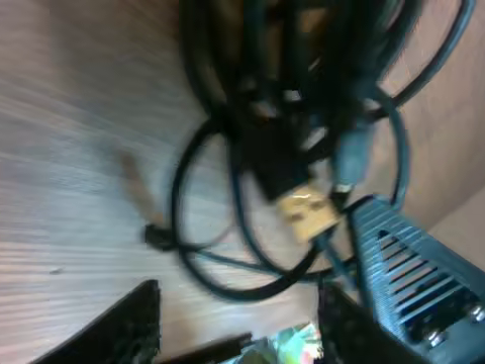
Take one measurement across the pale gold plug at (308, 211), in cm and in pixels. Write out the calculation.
Physical size ≈ 1.3 cm
Edge pixels: (294, 189), (321, 232)
Apparent size = √((321 − 294)² + (232 − 189)²) = 51 px
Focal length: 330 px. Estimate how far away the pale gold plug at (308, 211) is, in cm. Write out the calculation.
Depth = focal length × physical size / apparent size = 330 × 1.3 / 51 = 8.4 cm
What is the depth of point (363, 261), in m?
0.148
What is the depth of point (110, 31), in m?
0.096
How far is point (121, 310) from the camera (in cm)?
7.2
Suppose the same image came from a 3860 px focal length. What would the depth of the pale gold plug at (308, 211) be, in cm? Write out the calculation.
Depth = focal length × physical size / apparent size = 3860 × 1.3 / 51 = 98.4 cm
